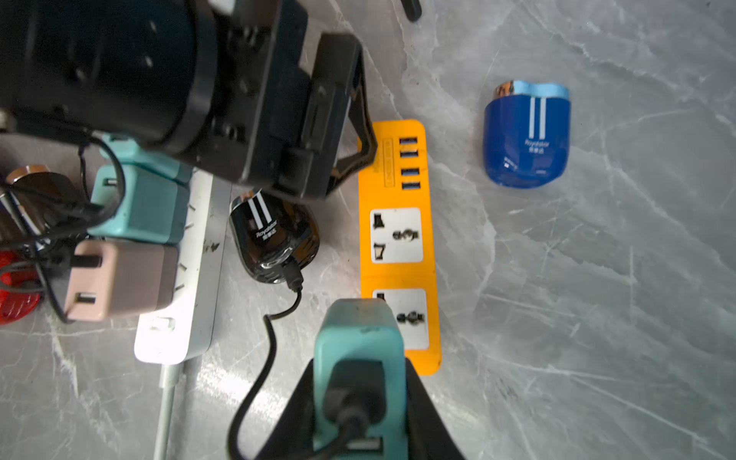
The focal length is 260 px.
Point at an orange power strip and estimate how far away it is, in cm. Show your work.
Location: (397, 238)
Edge pixels: (360, 251), (433, 246)
Span in pixels = √((433 - 360)² + (251 - 246)²) = 73 px
Real span ≈ 4.8 cm
Distance from the camera = focal length × real span / span in pixels = 260 × 4.8 / 73 = 17.1 cm
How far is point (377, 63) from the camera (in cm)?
23.1
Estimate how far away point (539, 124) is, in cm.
17.6
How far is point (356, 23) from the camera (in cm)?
24.0
